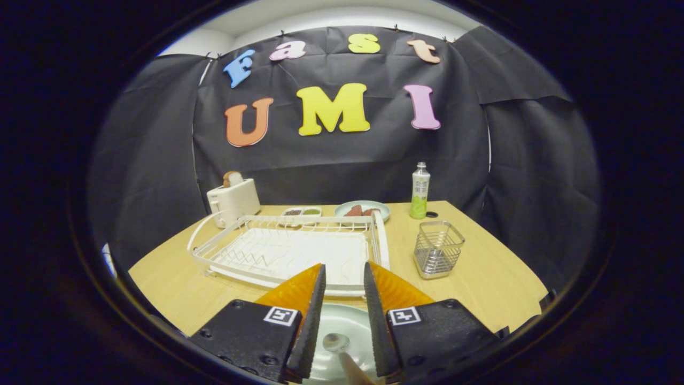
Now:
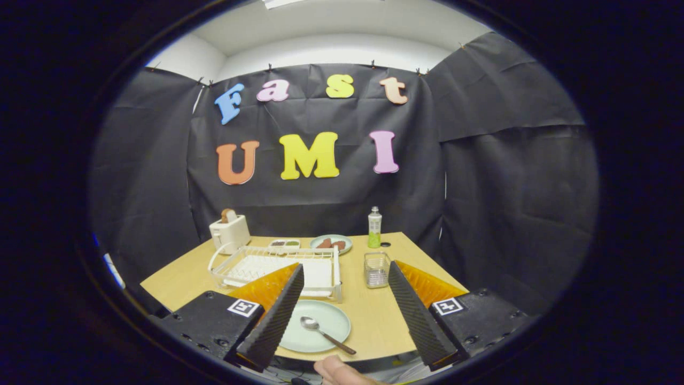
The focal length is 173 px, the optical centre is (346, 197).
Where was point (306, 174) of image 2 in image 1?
[330, 128]
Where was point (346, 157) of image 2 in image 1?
[377, 110]
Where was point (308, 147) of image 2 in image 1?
[331, 99]
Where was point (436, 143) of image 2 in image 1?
[477, 105]
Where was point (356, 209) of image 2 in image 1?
[391, 171]
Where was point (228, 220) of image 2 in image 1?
[231, 184]
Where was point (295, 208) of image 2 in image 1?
[317, 169]
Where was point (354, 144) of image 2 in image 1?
[386, 97]
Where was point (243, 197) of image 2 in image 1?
[255, 159]
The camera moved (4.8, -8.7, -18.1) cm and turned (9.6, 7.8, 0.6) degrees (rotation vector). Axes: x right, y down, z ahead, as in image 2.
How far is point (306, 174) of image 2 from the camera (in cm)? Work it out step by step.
In image 1: (330, 128)
Lens distortion: too large to triangulate
Depth by eye ≈ 96.1 cm
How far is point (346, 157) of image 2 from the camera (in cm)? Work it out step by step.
In image 1: (377, 110)
Lens distortion: too large to triangulate
Depth by eye ≈ 97.8 cm
